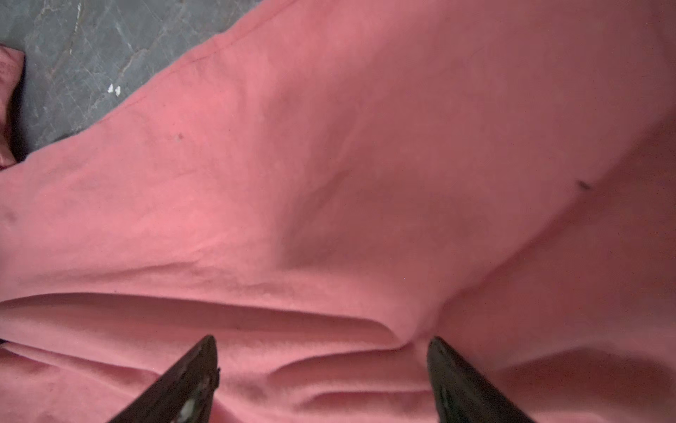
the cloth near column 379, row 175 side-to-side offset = 0.028m right
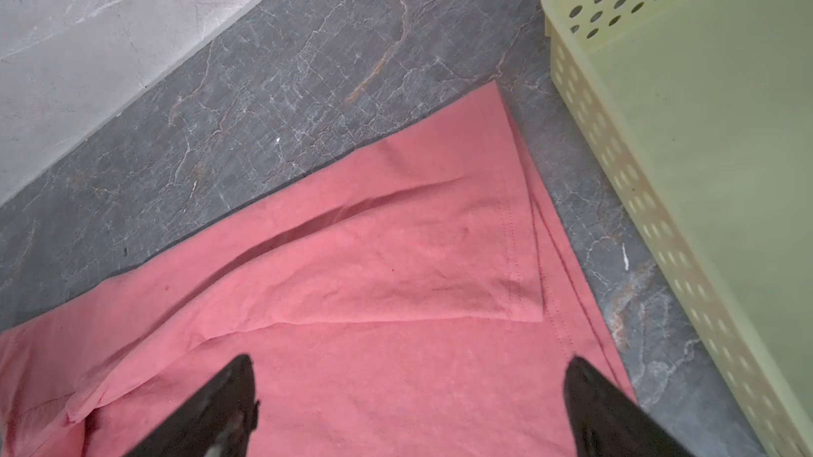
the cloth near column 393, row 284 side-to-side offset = 0.011m left
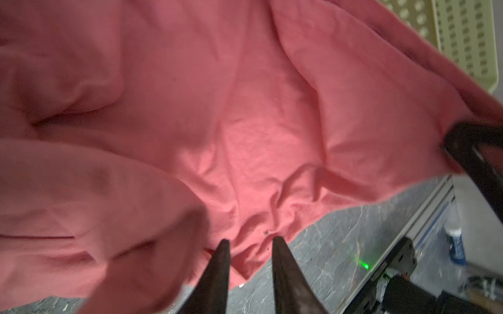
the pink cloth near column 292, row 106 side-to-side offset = 0.051m right
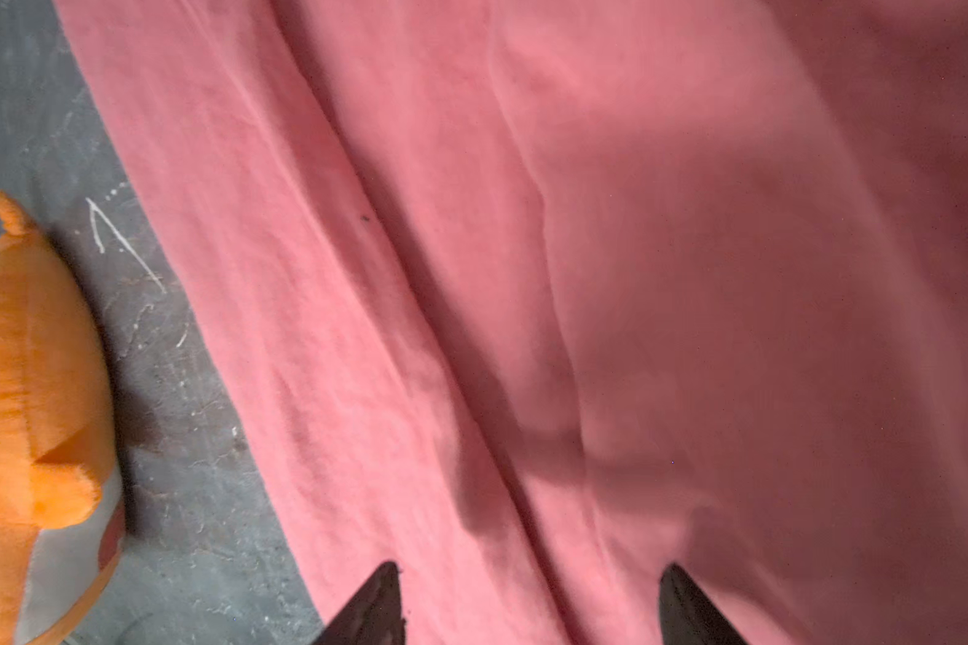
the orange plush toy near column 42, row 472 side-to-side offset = 0.223m left
